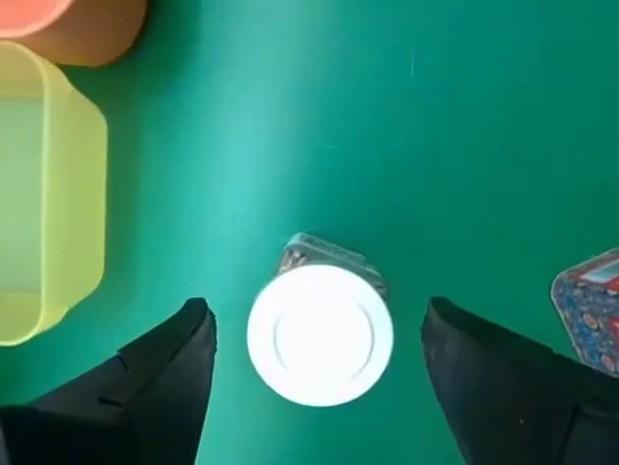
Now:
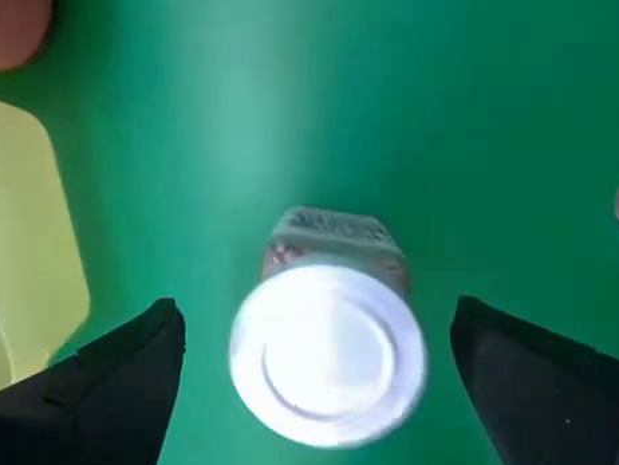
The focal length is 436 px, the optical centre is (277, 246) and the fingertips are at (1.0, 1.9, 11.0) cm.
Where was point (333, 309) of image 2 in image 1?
[337, 303]
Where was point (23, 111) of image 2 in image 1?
[95, 107]
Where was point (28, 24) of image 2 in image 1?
[121, 32]
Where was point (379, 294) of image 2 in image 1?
[369, 298]
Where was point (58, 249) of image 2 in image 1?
[91, 222]
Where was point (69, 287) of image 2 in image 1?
[91, 258]
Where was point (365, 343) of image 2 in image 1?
[356, 329]
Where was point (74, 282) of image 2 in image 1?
[94, 251]
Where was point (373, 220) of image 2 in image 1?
[361, 256]
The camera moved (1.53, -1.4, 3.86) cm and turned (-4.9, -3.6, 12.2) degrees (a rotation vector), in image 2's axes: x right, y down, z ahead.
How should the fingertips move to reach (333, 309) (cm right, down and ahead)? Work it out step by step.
In image 1: (337, 303)
Lens distortion: small
With the camera's turn undone = (337, 303) rotated by (4.9, 3.6, -12.2) degrees = (371, 249)
Shift in y = 249 - 309 = -60 px
Pixels from centre = 249 - 246 = 3 px
Depth = (focal length * move down - pixels from centre * move ahead) / shift = (436 * (-1.4) - 3 * 3.86) / (-60) = (-610.4 - 11.58) / (-60) = -621.98 / (-60) = 10.4 cm
Right of the camera = (x - centre x) * depth / focal length = (333 - 277) * 10.4 / 436 = 1.3 cm
Down from the camera = (y - centre y) * depth / focal length = (309 - 246) * 10.4 / 436 = 1.5 cm
Offset = (right, down, depth) - fingertips = (1.3, 1.5, 10.4) - (1.0, 1.9, 11.0) = (0.3, -0.4, -0.6) cm
Is that point where the fingertips would close? yes
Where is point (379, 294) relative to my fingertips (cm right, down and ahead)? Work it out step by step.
In image 1: (369, 298)
Lens distortion: small
With the camera's turn undone = (369, 298) rotated by (4.9, 3.6, -12.2) degrees = (402, 238)
Shift in y = 238 - 294 = -56 px
Pixels from centre = 238 - 246 = -8 px
Depth = (focal length * move down - pixels from centre * move ahead) / shift = (436 * (-1.4) - (-8) * 3.86) / (-56) = (-610.4 - (-30.88)) / (-56) = -579.52 / (-56) = 10.3 cm
Right of the camera = (x - centre x) * depth / focal length = (379 - 277) * 10.3 / 436 = 2.4 cm
Down from the camera = (y - centre y) * depth / focal length = (294 - 246) * 10.3 / 436 = 1.1 cm
Offset = (right, down, depth) - fingertips = (2.4, 1.1, 10.3) - (1.0, 1.9, 11.0) = (1.4, -0.8, -0.7) cm
Is that point where the fingertips would close? yes
